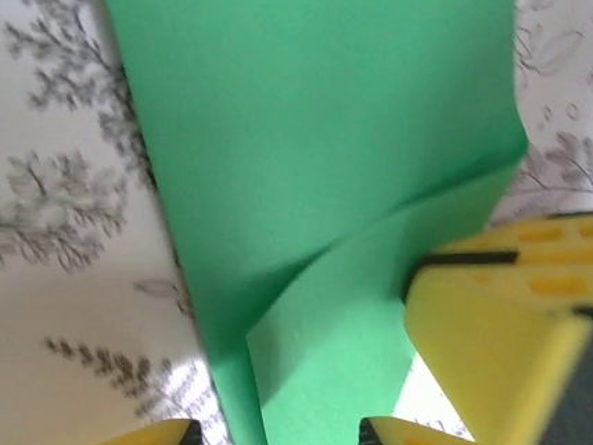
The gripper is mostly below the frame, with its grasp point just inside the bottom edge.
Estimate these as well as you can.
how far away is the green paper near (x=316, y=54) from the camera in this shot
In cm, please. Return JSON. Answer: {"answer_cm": 9.4}
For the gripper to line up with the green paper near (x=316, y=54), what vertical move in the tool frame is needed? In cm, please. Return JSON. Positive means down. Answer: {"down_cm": -6.0}
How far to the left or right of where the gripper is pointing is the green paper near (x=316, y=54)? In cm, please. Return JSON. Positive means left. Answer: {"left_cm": -0.6}
